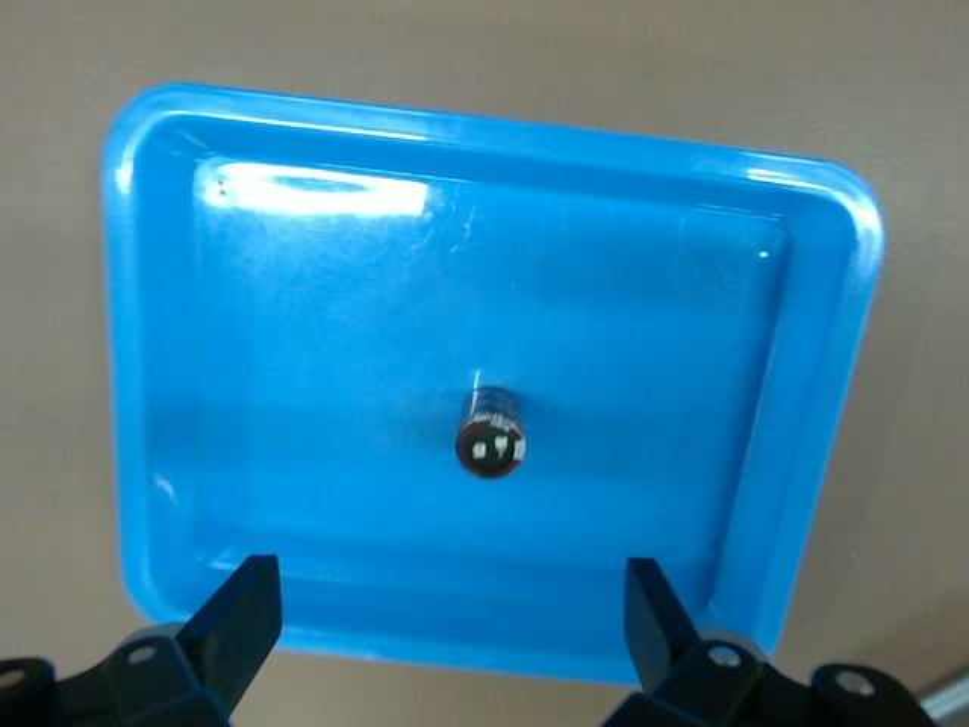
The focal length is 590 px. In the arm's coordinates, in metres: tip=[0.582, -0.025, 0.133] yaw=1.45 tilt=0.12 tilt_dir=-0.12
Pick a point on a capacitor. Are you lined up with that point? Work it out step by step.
Capacitor: pixel (492, 432)
Going straight down, the gripper lands at: (465, 471)
Error right in the picture ≈ 0.013 m
Error up in the picture ≈ 0.018 m
Picture right, in the arm's axes = (cos(yaw), sin(yaw)) = (cos(1.45), sin(1.45)) = (0.121, 0.993)
Picture up, in the arm's axes = (-sin(yaw), cos(yaw)) = (-0.993, 0.121)
Move = error right * picture right + error up * picture up = 0.013 * (0.121, 0.993) + 0.018 * (-0.993, 0.121) = (-0.016, 0.015) m
Target = tip + move = (0.582, -0.025) + (-0.016, 0.015) = (0.566, -0.010) m
Distance to move = sqrt((-0.016)^2 + 0.015^2) = 0.022 m
Lined up (within 0.02 m)? 0.022 >= 0.02, so no
